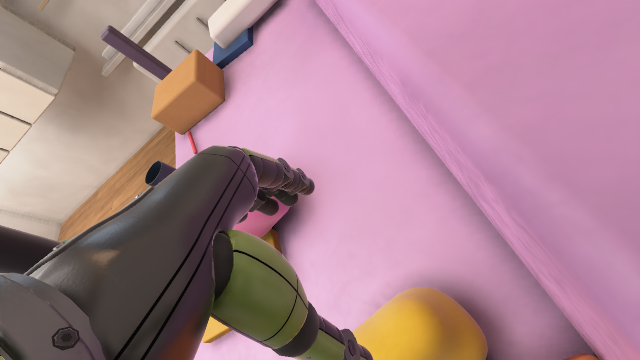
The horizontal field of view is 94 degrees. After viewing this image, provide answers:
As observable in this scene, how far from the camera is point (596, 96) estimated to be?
0.189 m

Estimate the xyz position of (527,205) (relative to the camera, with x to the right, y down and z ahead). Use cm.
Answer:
(13.7, 1.7, 19.7)

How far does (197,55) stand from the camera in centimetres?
96.0

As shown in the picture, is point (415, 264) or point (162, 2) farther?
point (162, 2)

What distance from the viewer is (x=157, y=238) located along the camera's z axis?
77 millimetres

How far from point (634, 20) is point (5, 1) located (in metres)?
3.334

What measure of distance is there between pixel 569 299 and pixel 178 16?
2638 mm

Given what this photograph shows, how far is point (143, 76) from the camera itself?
2797mm

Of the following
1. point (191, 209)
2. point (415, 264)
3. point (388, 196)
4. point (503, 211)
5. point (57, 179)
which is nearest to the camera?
point (191, 209)

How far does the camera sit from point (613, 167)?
0.170 metres

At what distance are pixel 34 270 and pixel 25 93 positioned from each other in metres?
2.610

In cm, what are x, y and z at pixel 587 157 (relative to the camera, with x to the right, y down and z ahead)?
(16.0, -1.3, 17.9)

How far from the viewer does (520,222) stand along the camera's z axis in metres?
0.215

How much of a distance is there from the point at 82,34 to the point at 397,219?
10.074 feet

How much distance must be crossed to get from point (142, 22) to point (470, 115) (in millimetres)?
2859

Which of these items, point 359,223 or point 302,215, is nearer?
point 359,223

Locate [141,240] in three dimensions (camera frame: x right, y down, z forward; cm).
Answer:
(-4.4, 1.5, 7.4)

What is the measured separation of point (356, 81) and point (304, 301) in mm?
622

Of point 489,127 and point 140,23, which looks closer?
point 489,127

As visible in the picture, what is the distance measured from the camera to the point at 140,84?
9.325ft

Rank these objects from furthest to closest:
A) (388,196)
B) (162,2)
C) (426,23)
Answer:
(162,2) → (388,196) → (426,23)

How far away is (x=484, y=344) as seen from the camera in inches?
12.81

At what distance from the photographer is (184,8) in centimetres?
216.1
